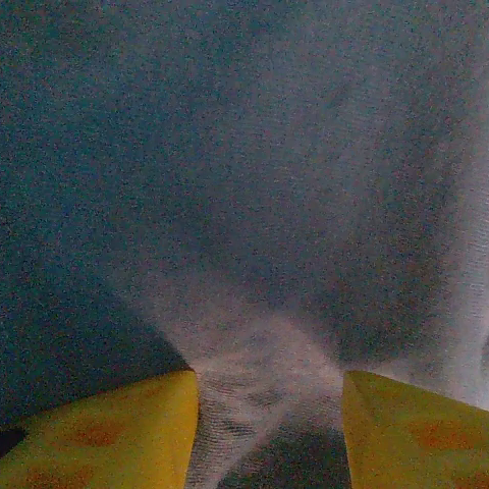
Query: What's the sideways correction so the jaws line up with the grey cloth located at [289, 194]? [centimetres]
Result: Right by 0.5 cm.
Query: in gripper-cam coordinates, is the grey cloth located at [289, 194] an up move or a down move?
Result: Up.
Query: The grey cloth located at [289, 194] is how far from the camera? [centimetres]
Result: 9.1 cm.
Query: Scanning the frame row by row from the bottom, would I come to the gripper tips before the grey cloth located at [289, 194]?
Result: Yes.
